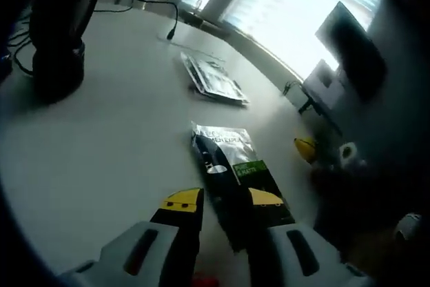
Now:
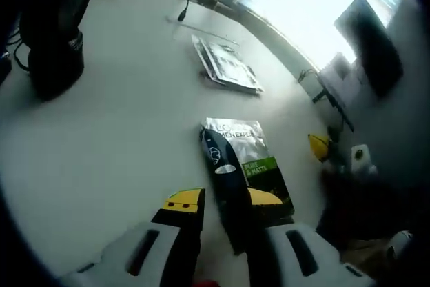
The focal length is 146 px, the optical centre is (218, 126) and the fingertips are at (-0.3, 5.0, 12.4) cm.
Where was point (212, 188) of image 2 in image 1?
[206, 187]
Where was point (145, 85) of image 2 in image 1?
[140, 96]
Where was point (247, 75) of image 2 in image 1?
[233, 89]
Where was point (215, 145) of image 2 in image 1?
[205, 149]
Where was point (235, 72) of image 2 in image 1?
[222, 86]
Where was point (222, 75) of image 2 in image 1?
[209, 88]
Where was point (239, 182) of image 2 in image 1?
[231, 182]
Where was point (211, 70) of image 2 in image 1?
[200, 84]
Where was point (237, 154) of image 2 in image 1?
[227, 156]
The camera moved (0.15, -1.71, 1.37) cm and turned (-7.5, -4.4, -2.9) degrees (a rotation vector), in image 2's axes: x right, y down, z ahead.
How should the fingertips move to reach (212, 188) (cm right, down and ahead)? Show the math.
Match in image 1: (206, 187)
Lens distortion: small
Without the rotation = (206, 187) rotated by (7.5, 4.4, 2.9) degrees = (215, 165)
Shift in y = 165 − 188 = -23 px
Pixels from centre = 165 − 126 = 39 px
Depth = (focal length × move down − pixels from centre × move ahead) / shift = (146 × (-1.71) − 39 × 1.37) / (-23) = (-249.66 − 53.43) / (-23) = -303.09 / (-23) = 13.2 cm
Right of the camera ≈ -0.6 cm
Down from the camera ≈ 6.0 cm
Offset = (right, down, depth) − fingertips = (-0.6, 6.0, 13.2) − (-0.3, 5.0, 12.4) = (-0.3, 1.0, 0.8) cm
Is that point where the fingertips would close? maybe
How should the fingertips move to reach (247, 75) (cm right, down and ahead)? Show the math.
Match in image 1: (233, 89)
Lens distortion: small
Without the rotation = (233, 89) rotated by (7.5, 4.4, 2.9) degrees = (248, 68)
Shift in y = 68 − 75 = -7 px, too small to triangulate
Estimated depth ≈ 31.0 cm
Right of the camera ≈ 6.4 cm
Down from the camera ≈ -11.3 cm
Offset = (right, down, depth) − fingertips = (6.4, -11.3, 31.0) − (-0.3, 5.0, 12.4) = (6.7, -16.3, 18.6) cm
Is that point where the fingertips would close? no
